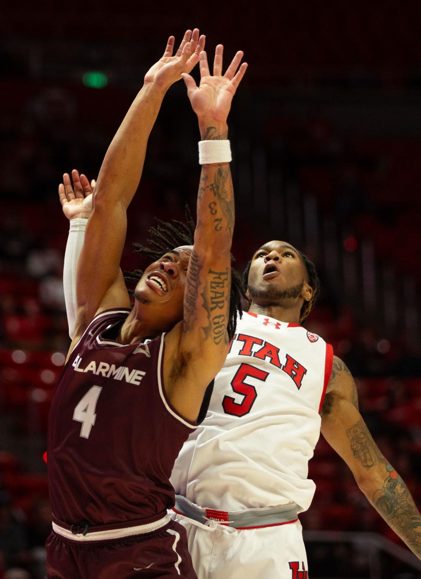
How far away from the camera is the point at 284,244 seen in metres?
8.03

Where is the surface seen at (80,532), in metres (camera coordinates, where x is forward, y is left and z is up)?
(5.59, 0.46, -0.86)

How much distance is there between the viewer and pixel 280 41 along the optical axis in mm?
29312

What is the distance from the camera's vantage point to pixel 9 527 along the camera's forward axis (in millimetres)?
13586

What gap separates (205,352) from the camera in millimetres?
5598

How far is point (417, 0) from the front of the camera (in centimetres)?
2989

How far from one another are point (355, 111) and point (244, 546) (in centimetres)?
2411

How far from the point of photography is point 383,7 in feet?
98.4

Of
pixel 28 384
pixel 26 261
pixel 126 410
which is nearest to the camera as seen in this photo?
pixel 126 410

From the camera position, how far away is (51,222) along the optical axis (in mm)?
23500

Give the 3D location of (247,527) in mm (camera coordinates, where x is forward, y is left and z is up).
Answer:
(6664, -154, -1006)

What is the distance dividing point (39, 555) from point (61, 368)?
3983 mm

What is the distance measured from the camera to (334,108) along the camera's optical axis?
1179 inches

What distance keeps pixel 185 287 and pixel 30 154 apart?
1893cm

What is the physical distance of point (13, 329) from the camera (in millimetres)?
18234

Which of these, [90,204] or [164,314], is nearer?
[164,314]

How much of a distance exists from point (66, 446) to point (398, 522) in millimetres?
2462

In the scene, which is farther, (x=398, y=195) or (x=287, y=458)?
(x=398, y=195)

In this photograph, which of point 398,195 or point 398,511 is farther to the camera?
point 398,195

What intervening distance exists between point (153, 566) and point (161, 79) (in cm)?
229

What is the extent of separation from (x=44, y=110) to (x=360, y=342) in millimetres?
8822

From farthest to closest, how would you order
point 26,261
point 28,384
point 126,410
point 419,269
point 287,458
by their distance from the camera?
point 419,269
point 26,261
point 28,384
point 287,458
point 126,410

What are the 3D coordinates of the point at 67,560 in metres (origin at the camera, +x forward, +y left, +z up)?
(5.64, 0.51, -0.97)
